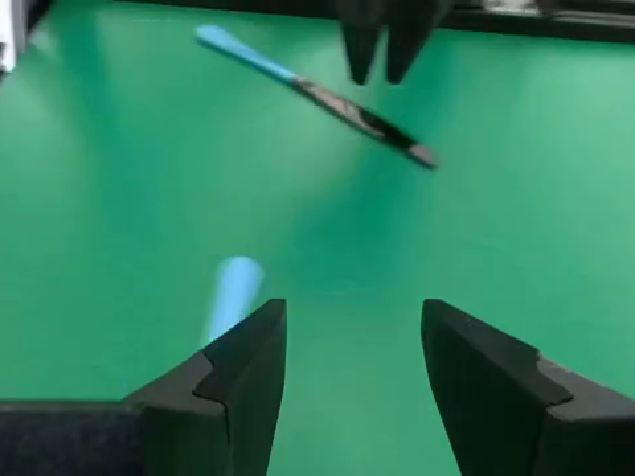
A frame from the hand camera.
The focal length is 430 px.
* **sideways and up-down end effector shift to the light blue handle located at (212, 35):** Left by 10 cm, up by 9 cm
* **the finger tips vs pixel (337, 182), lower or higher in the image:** Lower
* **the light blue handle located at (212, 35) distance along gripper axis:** 29 cm
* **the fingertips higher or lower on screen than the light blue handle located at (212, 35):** Lower
